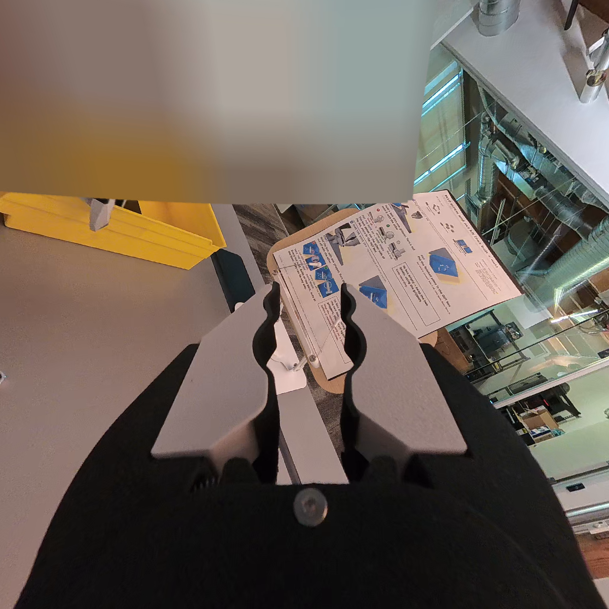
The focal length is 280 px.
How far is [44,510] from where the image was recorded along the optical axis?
0.26 meters

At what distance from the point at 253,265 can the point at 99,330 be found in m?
0.48

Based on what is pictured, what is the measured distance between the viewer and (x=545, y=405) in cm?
471.7

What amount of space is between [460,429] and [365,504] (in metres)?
0.03

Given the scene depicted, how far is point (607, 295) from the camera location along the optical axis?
2.88 metres

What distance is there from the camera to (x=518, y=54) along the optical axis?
2.43m

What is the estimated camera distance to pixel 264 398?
0.07 metres

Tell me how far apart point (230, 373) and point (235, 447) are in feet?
0.07

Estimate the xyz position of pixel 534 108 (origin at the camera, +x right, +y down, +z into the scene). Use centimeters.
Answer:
(191.5, -161.9, 232.0)

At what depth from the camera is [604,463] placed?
2838mm

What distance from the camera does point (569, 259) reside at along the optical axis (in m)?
4.08

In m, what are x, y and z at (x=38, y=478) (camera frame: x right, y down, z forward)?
(-0.247, 0.163, 0.272)

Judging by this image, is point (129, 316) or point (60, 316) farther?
point (129, 316)

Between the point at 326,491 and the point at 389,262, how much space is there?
533 mm

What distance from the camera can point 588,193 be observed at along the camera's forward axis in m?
2.69

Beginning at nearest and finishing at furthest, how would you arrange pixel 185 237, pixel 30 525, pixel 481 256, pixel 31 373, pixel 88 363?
pixel 30 525, pixel 31 373, pixel 88 363, pixel 185 237, pixel 481 256

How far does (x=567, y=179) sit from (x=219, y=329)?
4.17 metres

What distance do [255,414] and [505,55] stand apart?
12.245 ft

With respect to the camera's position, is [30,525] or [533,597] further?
[30,525]

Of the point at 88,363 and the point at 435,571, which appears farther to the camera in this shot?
the point at 88,363

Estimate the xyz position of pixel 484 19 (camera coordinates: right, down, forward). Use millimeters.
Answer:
(1574, -2483, 2475)

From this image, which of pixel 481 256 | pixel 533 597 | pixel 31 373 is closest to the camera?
pixel 533 597

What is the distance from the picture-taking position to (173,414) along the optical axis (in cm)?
7.1
